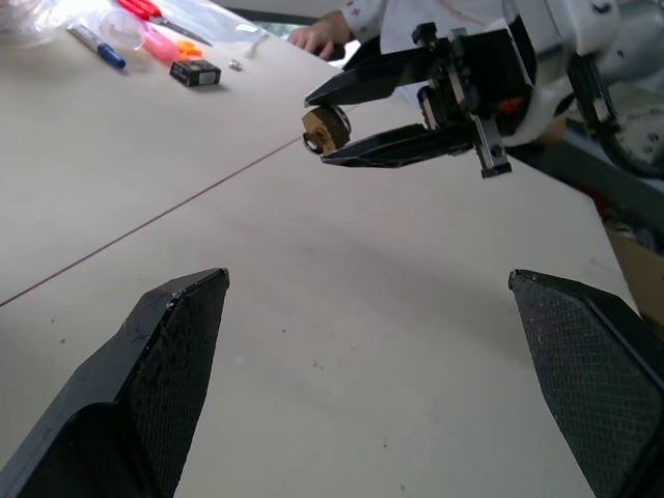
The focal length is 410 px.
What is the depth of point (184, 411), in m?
0.073
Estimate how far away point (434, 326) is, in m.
0.283
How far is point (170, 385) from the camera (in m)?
0.068
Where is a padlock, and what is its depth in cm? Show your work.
Location: (325, 126)
Edges: (325, 105), (328, 152)
Size in pixels = √((328 − 325)² + (152 − 105)²) = 47 px
Real size ≈ 2.5 cm
Distance from the camera = focal length × real size ÷ size in pixels = 410 × 2.5 ÷ 47 = 21.8 cm
